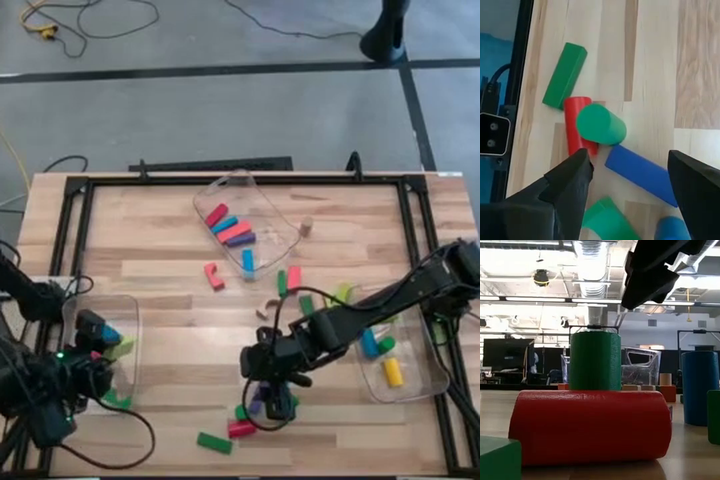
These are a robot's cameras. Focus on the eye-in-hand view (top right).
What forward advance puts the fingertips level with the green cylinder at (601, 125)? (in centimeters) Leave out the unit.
6.1
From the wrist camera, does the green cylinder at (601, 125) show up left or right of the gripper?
left
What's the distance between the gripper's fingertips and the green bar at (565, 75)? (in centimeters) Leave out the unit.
15.8
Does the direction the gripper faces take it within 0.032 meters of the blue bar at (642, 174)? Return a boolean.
False
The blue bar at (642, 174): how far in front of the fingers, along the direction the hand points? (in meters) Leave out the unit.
0.071
